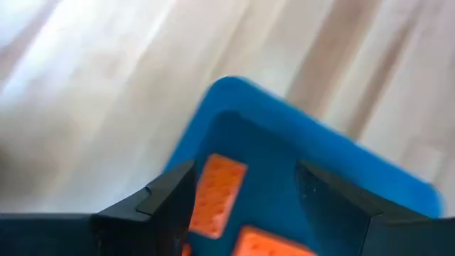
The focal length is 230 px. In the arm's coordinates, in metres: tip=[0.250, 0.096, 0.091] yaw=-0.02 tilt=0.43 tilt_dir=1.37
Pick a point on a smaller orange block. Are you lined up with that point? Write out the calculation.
Smaller orange block: pixel (223, 173)
Spot straight below the gripper: (233, 160)
Offset right in the image ≈ -0.009 m
Offset up in the image ≈ -0.010 m
Image right, in the arm's axes = (cos(yaw), sin(yaw)) = (cos(-0.02), sin(-0.02)) = (1.000, -0.020)
Image up, in the arm's axes = (-sin(yaw), cos(yaw)) = (0.020, 1.000)
Move = offset right × image right + offset up × image up = -0.009 × (1.000, -0.020) + (-0.010) × (0.020, 1.000) = (-0.009, -0.010) m
Target = tip + move = (0.250, 0.096) + (-0.009, -0.010) = (0.241, 0.086) m
Length of the move = √((-0.009)² + (-0.010)²) = 0.013 m
Lined up (within 0.02 m)? 0.013 < 0.02, so yes
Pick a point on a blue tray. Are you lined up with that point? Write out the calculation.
Blue tray: pixel (247, 127)
Spot straight below the gripper: (233, 160)
Offset right in the image ≈ 0.014 m
Offset up in the image ≈ 0.029 m
Image right, in the arm's axes = (cos(yaw), sin(yaw)) = (cos(-0.02), sin(-0.02)) = (1.000, -0.020)
Image up, in the arm's axes = (-sin(yaw), cos(yaw)) = (0.020, 1.000)
Move = offset right × image right + offset up × image up = 0.014 × (1.000, -0.020) + 0.029 × (0.020, 1.000) = (0.015, 0.029) m
Target = tip + move = (0.250, 0.096) + (0.015, 0.029) = (0.265, 0.125) m
Length of the move = √(0.015² + 0.029²) = 0.033 m
Lined up (within 0.02 m)? 0.033 ≥ 0.02, so no
